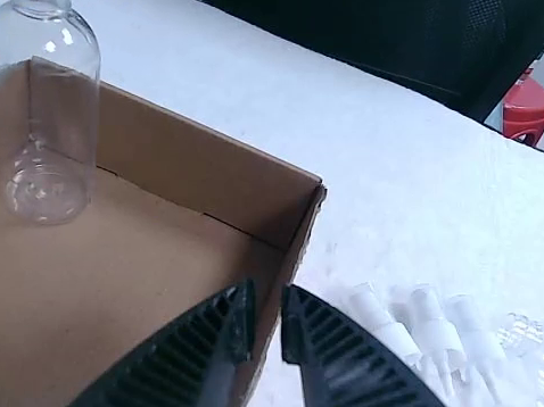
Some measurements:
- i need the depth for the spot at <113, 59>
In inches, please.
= 14.7
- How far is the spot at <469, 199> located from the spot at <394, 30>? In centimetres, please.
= 26.3
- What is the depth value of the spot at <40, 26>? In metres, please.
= 0.175
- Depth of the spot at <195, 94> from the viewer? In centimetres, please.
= 36.7
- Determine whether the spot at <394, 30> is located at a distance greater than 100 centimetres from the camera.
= no
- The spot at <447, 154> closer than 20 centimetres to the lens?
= no
